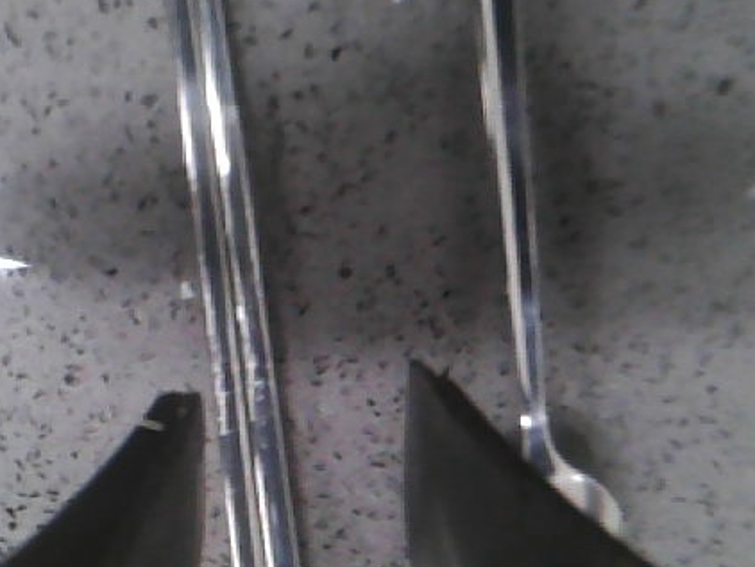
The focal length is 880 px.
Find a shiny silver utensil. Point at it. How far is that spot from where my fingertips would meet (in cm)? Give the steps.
Where the fingertips would meet: pixel (315, 455), depth ≈ 11.7 cm
Shiny silver utensil: pixel (260, 516), depth ≈ 17.6 cm
Ahead = object depth − fingertip depth = 17.6 − 11.7 = 5.9 cm
Right of the fingertips ≈ -1.0 cm
Down from the fingertips ≈ 2.8 cm
Distance = √(ahead² + right² + down²) = √(5.9² + (-1.0)² + 2.8²) = 6.6 cm
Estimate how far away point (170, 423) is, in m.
0.101
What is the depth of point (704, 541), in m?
0.191
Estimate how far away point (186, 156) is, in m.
0.157
